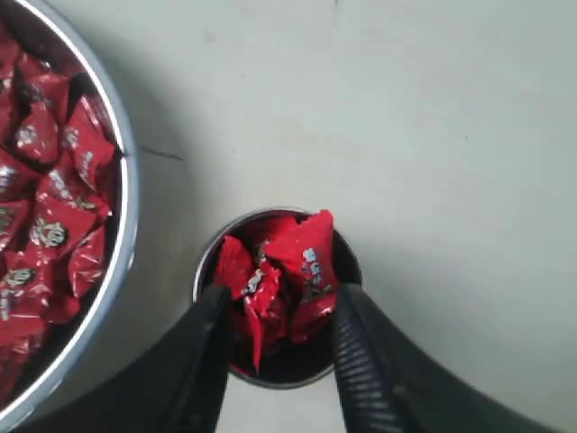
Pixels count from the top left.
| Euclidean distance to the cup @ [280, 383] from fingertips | 5.8 cm |
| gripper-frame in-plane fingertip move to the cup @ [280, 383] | left 0.2 cm; down 5.0 cm |
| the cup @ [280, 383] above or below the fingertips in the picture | below |
